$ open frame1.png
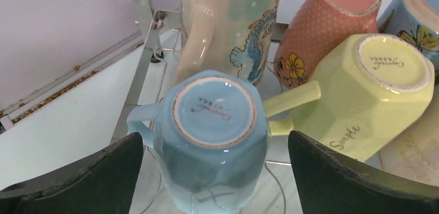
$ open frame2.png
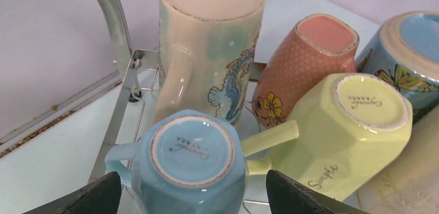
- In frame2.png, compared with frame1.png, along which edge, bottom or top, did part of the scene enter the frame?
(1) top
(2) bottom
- 1
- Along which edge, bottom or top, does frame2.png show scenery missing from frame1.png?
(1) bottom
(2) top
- 2
